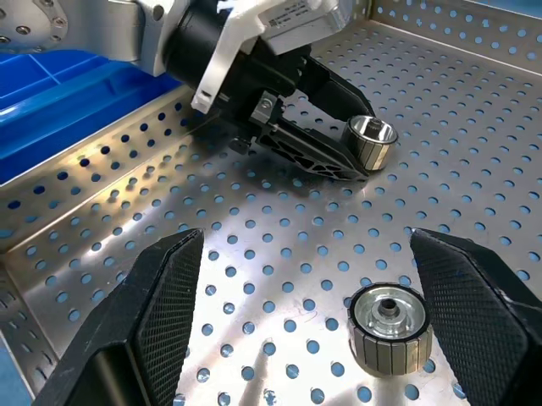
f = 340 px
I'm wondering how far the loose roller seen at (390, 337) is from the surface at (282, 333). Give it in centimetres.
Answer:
5.2
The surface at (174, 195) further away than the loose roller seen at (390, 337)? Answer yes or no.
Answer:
yes
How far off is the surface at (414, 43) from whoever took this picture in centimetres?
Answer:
31.5
